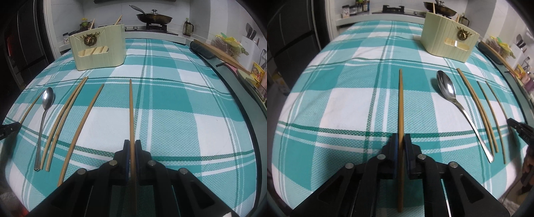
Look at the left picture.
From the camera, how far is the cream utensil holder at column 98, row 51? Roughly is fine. 233 millimetres
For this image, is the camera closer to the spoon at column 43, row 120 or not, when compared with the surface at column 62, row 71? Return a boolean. true
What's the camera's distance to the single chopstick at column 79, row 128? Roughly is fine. 142 millimetres
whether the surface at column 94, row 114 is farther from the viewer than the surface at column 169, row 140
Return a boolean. true
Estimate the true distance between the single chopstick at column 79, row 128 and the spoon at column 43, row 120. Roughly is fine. 109 millimetres
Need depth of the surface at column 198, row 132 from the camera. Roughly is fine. 132 millimetres
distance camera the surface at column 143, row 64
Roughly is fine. 276 millimetres
